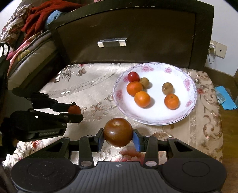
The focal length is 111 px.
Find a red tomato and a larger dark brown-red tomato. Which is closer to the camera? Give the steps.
Red tomato: at (133, 76), depth ≈ 24.5 cm
Larger dark brown-red tomato: at (118, 132), depth ≈ 11.9 cm
Comparison: 11.9 < 24.5
Closer to the camera: larger dark brown-red tomato
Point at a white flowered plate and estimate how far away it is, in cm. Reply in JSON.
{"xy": [157, 118], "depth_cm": 19.9}
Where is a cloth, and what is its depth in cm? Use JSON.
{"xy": [89, 83], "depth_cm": 32.9}
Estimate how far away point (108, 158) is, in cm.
18.3
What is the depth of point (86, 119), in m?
0.25
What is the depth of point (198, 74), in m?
0.25
